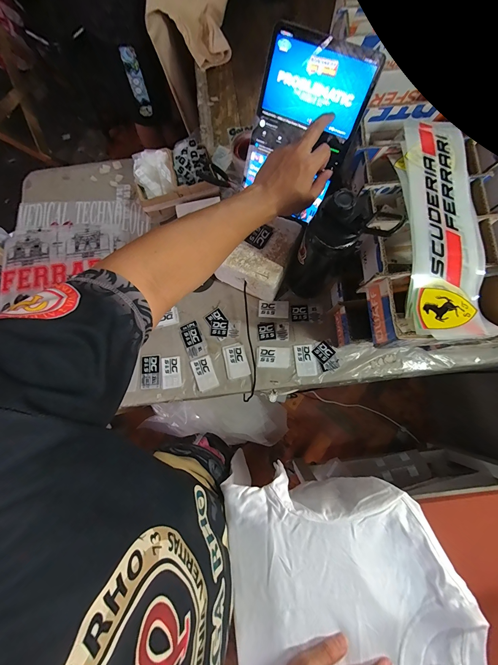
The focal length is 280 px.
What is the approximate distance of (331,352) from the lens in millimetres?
581

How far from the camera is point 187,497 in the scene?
335mm

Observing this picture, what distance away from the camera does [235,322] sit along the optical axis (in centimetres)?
60.1

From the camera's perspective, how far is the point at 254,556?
406 mm

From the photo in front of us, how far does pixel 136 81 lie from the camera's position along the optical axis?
0.942 m

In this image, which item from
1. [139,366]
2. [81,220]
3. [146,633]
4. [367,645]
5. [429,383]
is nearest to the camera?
[146,633]

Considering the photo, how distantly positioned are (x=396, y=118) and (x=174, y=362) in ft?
1.901

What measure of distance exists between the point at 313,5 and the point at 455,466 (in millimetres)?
1559

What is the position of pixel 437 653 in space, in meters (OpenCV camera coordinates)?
(0.252, 0.429, 0.368)

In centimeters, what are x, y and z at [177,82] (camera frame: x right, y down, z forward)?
(-24.7, -86.9, 95.5)

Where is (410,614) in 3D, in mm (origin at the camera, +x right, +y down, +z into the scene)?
(223, 388, 380)

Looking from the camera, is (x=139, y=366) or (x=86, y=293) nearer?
(x=86, y=293)

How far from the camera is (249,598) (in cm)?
39.9

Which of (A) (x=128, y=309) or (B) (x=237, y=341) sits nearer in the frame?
(A) (x=128, y=309)

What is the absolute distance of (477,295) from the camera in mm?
372

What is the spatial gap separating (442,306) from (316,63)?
386 millimetres

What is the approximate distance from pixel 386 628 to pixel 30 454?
1.679ft

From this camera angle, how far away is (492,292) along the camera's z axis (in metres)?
0.367

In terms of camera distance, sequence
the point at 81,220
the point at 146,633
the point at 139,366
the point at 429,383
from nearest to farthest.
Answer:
the point at 146,633 → the point at 139,366 → the point at 81,220 → the point at 429,383

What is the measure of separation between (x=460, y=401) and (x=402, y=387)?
244mm

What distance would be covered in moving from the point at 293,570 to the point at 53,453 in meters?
0.397

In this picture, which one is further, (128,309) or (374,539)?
(374,539)

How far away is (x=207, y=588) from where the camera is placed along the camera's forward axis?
0.293 m
